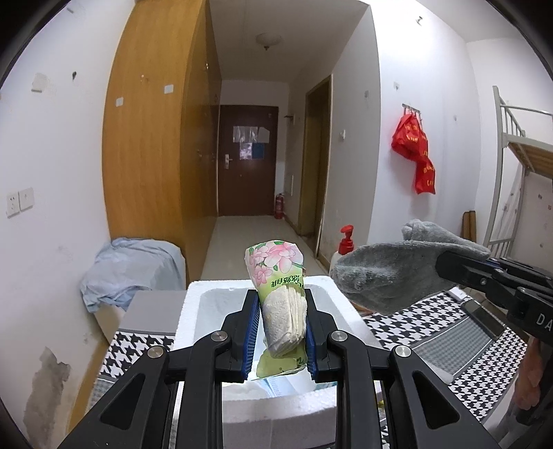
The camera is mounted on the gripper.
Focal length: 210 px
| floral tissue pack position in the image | (282, 297) |
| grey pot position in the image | Not found |
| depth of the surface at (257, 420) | 10 cm |
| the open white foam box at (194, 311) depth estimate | 19 cm |
